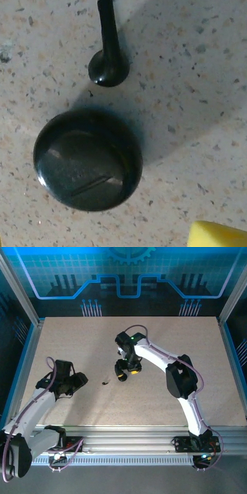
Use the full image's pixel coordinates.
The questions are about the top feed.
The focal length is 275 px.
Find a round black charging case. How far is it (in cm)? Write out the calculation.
Pixel: (88, 160)
Endpoints: (34, 160), (141, 160)
Apparent size = 141 − 34 = 107 px
True size ≈ 4.7 cm
Distance = focal length × true size ÷ apparent size = 275 × 4.7 ÷ 107 = 12.1 cm
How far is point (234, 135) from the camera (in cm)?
11.5
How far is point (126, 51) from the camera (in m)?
0.11
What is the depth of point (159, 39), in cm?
10.6
